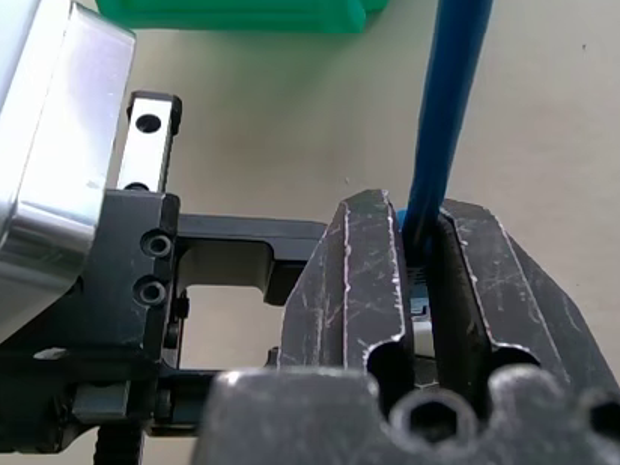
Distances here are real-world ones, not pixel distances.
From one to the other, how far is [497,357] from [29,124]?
0.205 ft

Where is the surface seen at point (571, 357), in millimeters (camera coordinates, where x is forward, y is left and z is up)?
(64, -29, -14)

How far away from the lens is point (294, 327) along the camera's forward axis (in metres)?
0.070

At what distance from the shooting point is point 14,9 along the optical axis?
0.078m

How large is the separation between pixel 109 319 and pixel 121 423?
25mm

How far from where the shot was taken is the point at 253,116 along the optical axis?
220 millimetres

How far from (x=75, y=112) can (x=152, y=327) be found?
4.8cm

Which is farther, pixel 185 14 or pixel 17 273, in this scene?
pixel 185 14

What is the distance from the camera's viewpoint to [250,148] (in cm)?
21.6

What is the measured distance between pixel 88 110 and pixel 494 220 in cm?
5.9

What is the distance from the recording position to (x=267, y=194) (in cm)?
20.5

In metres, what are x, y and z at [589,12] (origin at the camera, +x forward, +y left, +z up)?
(0.165, -0.082, 0.065)

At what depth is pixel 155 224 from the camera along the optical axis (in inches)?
4.82

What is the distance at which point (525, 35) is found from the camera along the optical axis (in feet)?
0.568

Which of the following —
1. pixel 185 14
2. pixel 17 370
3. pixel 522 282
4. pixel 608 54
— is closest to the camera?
pixel 522 282

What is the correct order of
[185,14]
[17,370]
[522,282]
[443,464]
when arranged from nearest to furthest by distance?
[443,464]
[522,282]
[17,370]
[185,14]

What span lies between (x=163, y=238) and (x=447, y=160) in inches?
2.60

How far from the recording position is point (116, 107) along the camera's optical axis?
0.083m

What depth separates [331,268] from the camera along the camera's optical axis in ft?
0.251

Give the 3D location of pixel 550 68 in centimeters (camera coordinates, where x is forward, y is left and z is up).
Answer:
(16.6, -7.0, 4.8)

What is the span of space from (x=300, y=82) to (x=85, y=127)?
14.4 centimetres

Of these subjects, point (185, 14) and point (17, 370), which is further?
point (185, 14)

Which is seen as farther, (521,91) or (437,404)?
(521,91)
